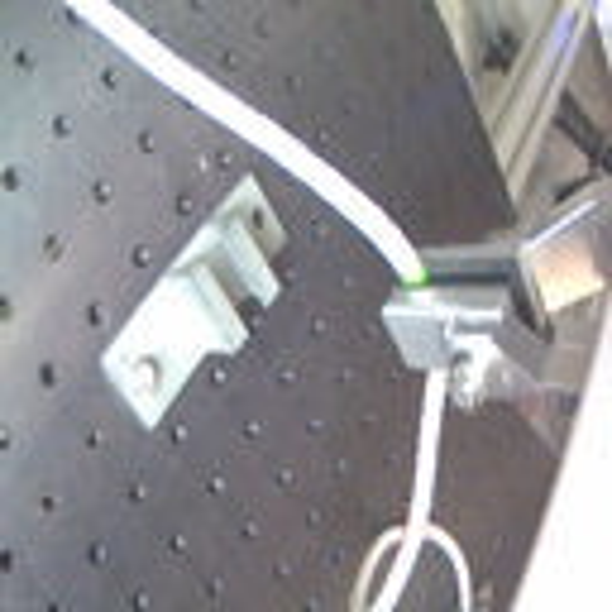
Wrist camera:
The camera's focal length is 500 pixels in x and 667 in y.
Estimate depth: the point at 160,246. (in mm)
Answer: 197 mm
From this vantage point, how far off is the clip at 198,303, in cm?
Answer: 18.2 cm
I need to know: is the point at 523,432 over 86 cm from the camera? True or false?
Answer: false
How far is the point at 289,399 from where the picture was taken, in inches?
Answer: 9.2 in
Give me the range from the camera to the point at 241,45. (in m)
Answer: 0.221 m
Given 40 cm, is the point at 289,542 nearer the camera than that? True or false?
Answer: true
